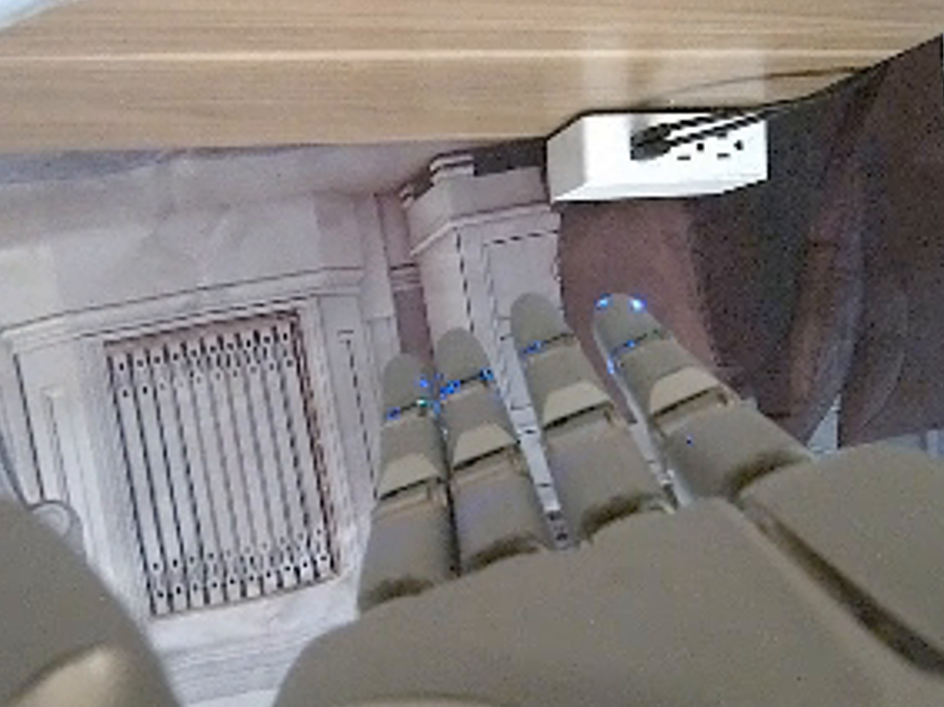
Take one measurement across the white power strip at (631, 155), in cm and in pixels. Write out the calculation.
Real size ~ 15.3 cm
Endpoints: (547, 159), (764, 149)
Size in pixels = sqrt((764 - 547)**2 + (159 - 149)**2) = 217 px
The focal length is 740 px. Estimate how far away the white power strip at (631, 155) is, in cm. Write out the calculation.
Depth = focal length * real size / size in pixels = 740 * 15.3 / 217 = 52.2 cm
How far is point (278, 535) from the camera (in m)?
0.55
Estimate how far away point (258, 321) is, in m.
0.55
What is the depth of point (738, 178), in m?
0.55
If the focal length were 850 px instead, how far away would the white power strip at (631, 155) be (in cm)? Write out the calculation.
Depth = focal length * real size / size in pixels = 850 * 15.3 / 217 = 59.9 cm
